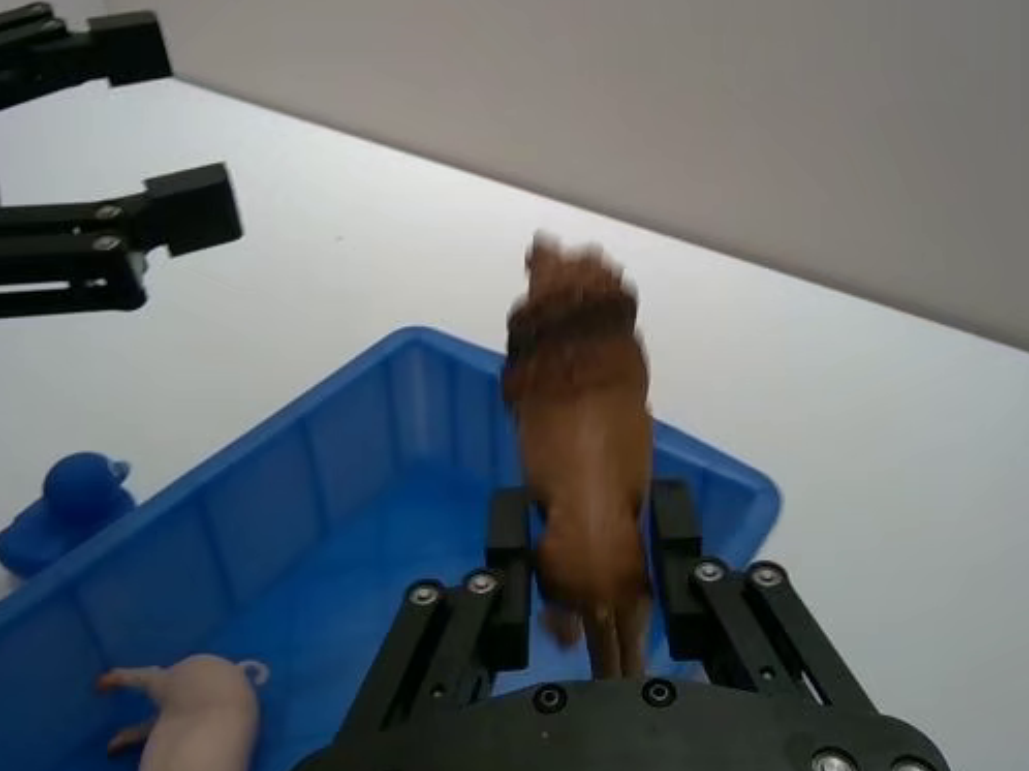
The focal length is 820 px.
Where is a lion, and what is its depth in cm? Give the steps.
Location: (581, 416)
Opposite edges: (521, 460), (651, 452)
Span in pixels = √((651 − 521)² + (460 − 452)²) = 130 px
Actual span ≈ 2.7 cm
Distance from the camera = focal length × actual span ÷ span in pixels = 820 × 2.7 ÷ 130 = 17.0 cm
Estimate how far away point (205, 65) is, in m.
0.774
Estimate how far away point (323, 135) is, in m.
0.688
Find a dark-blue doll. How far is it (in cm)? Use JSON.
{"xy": [65, 509], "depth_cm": 31.7}
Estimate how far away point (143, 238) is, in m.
0.187
